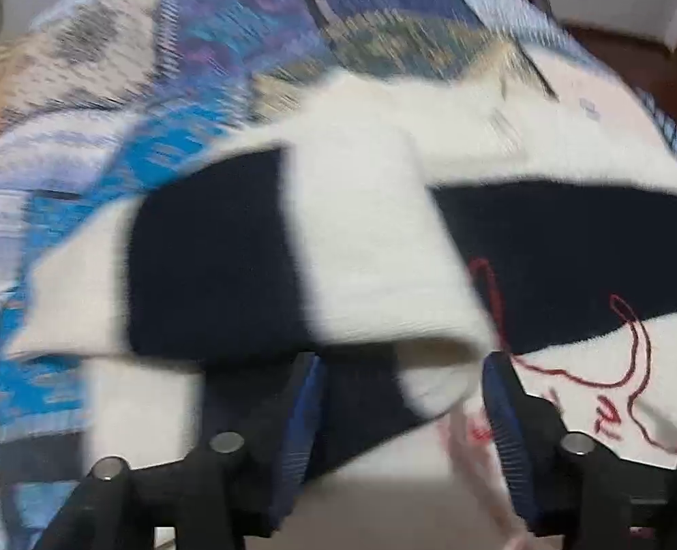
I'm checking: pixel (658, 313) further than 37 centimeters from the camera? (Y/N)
N
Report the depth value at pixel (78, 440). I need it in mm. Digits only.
191
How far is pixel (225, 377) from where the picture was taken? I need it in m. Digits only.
0.174
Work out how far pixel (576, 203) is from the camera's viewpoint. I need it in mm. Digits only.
221
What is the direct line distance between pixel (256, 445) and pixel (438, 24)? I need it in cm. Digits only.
39.5
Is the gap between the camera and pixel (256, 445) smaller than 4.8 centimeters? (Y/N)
N
